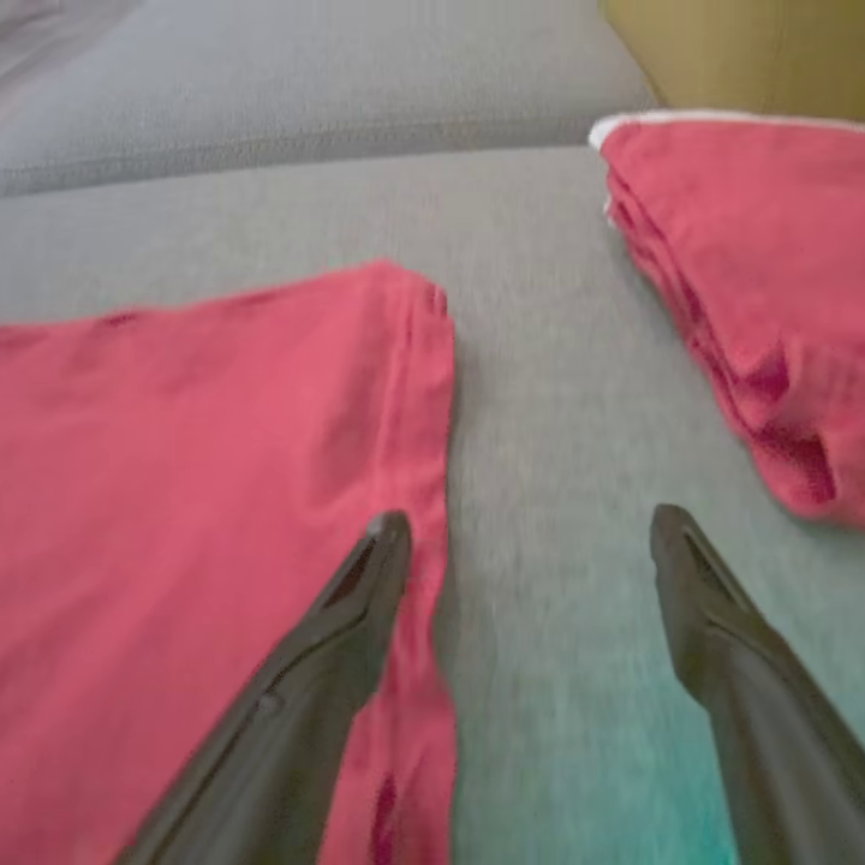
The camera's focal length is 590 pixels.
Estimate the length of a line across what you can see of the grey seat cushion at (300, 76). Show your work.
Physical size ≈ 48.0 cm
Edge pixels: (27, 102), (623, 47)
Size in pixels = √((623 - 27)² + (102 - 47)²) = 599 px
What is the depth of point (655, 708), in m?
0.113
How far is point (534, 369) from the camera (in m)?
0.168
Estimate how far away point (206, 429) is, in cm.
14.7
